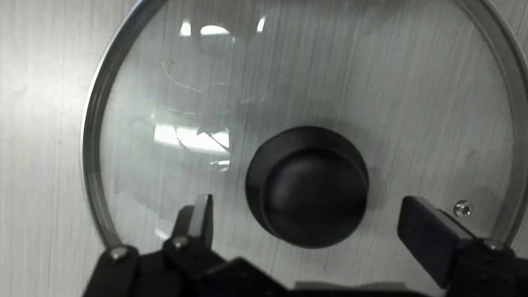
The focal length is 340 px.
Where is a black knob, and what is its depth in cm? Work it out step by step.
Location: (312, 191)
Endpoints: (251, 160), (365, 211)
Span in the image = √((365 − 251)² + (211 − 160)²) = 125 px
True span ≈ 5.9 cm
Distance from the camera = focal length × true span / span in the image = 340 × 5.9 / 125 = 16.0 cm
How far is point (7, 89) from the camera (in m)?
0.20
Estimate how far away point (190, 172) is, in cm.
20.7
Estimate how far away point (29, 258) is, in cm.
22.2
